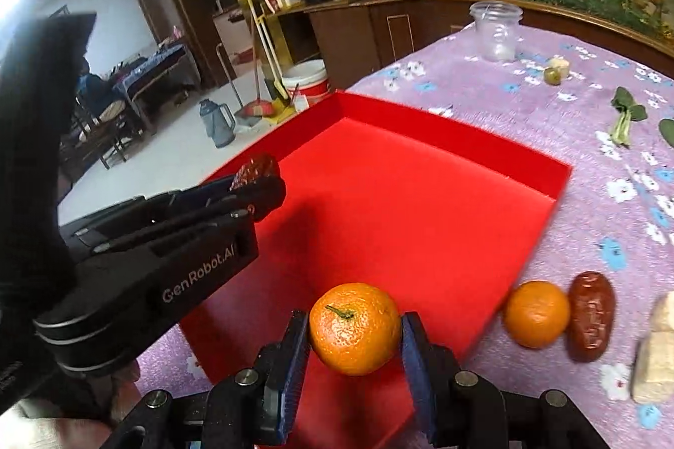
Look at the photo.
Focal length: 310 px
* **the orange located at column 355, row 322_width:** 3.3 centimetres.
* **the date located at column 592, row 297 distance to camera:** 11.7 centimetres.
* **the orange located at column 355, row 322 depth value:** 10.3 centimetres.
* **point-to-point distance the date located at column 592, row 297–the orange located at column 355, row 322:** 11.9 centimetres.
